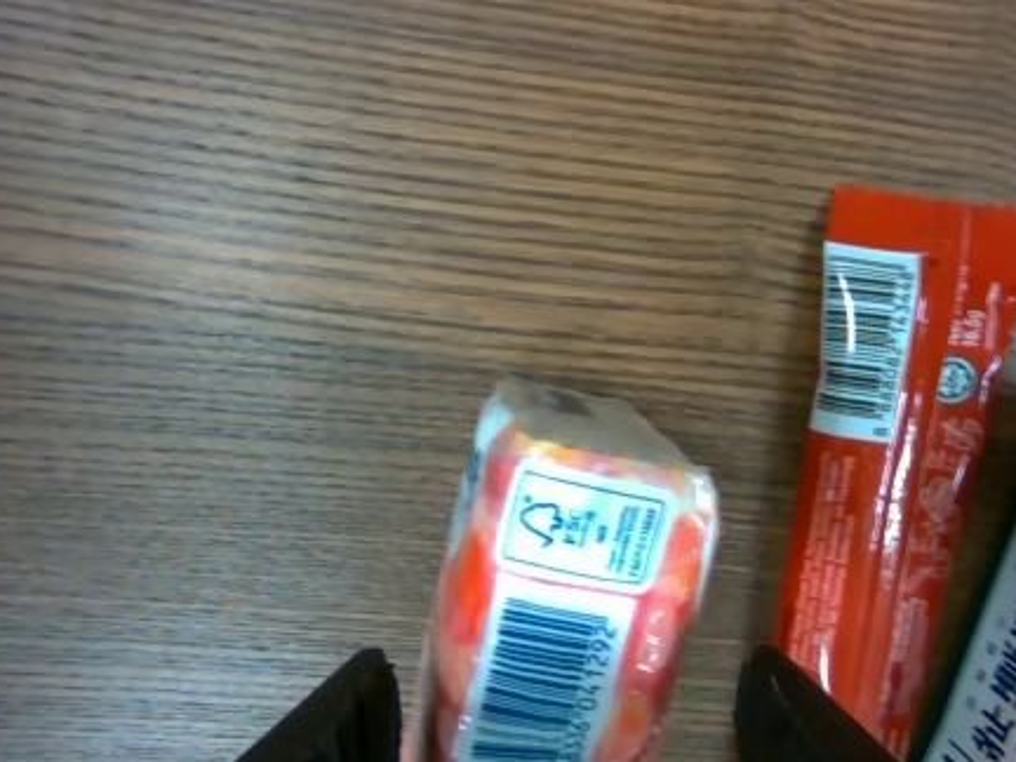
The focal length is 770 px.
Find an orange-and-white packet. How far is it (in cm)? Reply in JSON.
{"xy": [572, 560], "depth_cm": 8.4}
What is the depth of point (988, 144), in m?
0.132
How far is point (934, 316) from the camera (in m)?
0.127
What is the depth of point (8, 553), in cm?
13.4
